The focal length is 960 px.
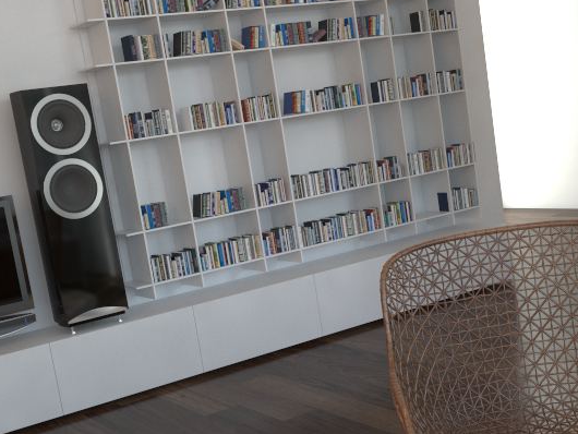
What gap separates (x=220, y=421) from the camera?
3601 mm

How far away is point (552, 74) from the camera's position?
764 cm

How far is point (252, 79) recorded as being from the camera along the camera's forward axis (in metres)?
4.75

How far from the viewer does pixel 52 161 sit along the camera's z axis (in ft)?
12.9

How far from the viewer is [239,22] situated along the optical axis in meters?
4.75

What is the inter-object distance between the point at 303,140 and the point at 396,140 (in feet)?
1.63

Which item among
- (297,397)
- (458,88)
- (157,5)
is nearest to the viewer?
(297,397)

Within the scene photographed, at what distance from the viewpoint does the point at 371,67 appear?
5.12 meters

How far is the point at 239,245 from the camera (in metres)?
4.52

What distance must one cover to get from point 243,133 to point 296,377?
1.19 m

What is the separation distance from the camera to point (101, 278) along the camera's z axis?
4055 millimetres

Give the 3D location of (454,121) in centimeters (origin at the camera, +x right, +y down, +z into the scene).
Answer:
(92, -53, 533)

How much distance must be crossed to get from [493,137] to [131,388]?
2693 millimetres

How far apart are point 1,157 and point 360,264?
1.72 metres

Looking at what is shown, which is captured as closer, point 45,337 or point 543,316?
point 45,337

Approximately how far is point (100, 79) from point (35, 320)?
3.58 feet

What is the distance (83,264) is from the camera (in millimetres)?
4013

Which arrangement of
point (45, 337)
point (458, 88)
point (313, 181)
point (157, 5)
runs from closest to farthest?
point (45, 337), point (157, 5), point (313, 181), point (458, 88)

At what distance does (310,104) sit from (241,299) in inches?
41.1

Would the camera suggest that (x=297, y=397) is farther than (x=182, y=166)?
No

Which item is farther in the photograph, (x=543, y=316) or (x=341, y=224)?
(x=341, y=224)

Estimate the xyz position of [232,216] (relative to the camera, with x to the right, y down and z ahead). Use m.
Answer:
(-0.27, 0.00, 4.74)

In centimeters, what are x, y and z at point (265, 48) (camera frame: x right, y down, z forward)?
(-11, -78, 456)
